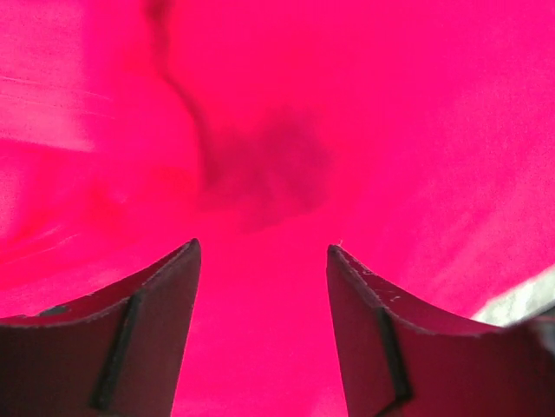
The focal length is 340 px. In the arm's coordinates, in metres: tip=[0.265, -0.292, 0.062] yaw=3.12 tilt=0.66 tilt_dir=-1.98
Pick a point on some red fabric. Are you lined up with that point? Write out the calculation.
Red fabric: at (382, 129)
Going straight down, the gripper lands at: (244, 220)
Offset right in the image ~ 0.081 m
Offset up in the image ~ 0.050 m
Image right, in the arm's axes = (cos(yaw), sin(yaw)) = (cos(3.12), sin(3.12)) = (-1.000, 0.022)
Image up, in the arm's axes = (-sin(yaw), cos(yaw)) = (-0.022, -1.000)
Move = offset right * image right + offset up * image up = 0.081 * (-1.000, 0.022) + 0.050 * (-0.022, -1.000) = (-0.082, -0.048) m
Target = tip + move = (0.265, -0.292) + (-0.082, -0.048) = (0.183, -0.340) m
Distance to move = sqrt((-0.082)**2 + (-0.048)**2) = 0.095 m
Lined up (within 0.02 m)? 0.095 >= 0.02, so no
